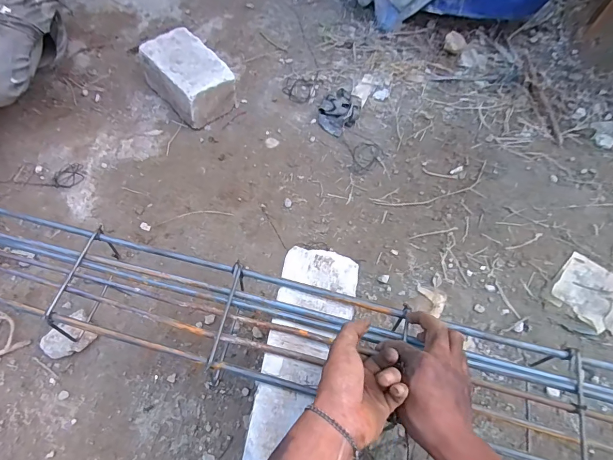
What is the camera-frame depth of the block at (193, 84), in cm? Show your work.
Opposite edges: (150, 39), (225, 114)
True size across the line of sight ≈ 24.5 cm
Size in pixels = sqrt((225 - 150)^2 + (114 - 39)^2) = 106 px
Focal length ≈ 380 px
Distance = focal length * true size / size in pixels = 380 * 24.5 / 106 = 87.8 cm
